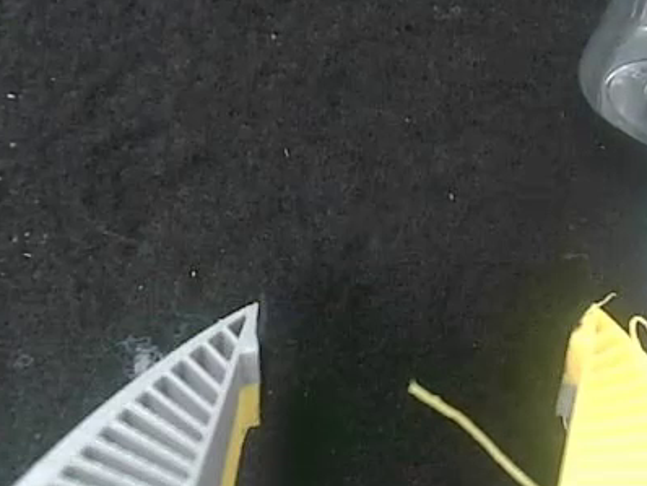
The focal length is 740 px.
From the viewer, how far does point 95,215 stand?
14.5cm

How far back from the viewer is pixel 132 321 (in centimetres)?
14.3

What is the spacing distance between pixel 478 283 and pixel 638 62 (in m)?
0.051

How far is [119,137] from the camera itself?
14.8cm

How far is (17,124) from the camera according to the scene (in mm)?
147

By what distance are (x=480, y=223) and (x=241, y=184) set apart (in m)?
0.049

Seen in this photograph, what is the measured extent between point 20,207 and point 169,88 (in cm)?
3.7

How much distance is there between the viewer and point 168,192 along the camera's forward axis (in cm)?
14.7

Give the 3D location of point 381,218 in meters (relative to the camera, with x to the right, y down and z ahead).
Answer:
(0.012, -0.005, 0.149)

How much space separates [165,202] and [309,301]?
0.034m

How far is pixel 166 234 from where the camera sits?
0.146 m

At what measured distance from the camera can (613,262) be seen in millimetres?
151

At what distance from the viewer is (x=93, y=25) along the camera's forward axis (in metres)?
0.150

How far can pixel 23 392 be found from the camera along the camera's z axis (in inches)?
5.50

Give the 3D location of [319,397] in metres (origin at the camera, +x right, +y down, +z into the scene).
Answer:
(-0.001, 0.030, 0.143)

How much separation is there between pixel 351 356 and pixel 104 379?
4.7 cm

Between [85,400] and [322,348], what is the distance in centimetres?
4.5

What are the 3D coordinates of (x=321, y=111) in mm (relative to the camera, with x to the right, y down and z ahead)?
(-1, -27, 151)
